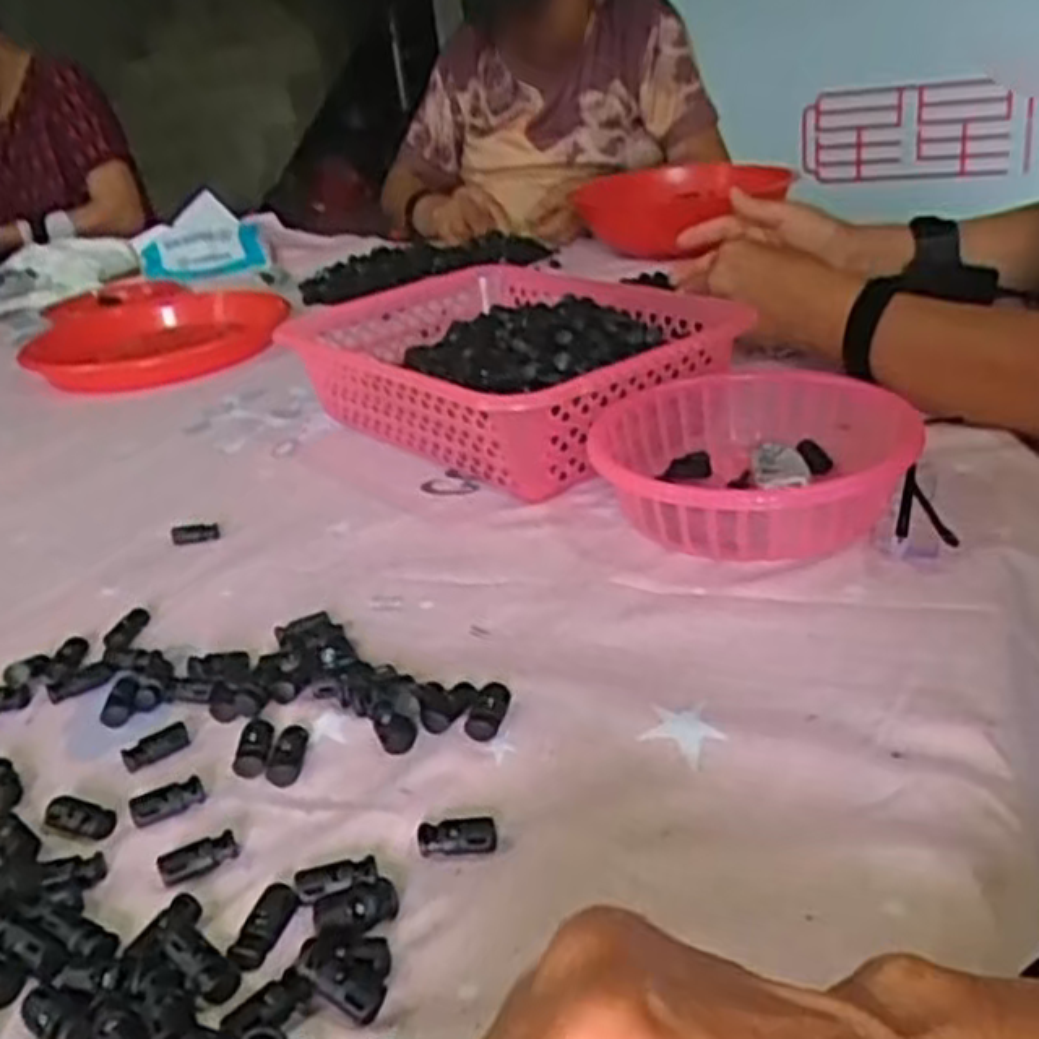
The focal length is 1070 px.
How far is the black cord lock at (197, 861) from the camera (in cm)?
38.6
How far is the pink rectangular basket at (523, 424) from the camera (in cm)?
74.7
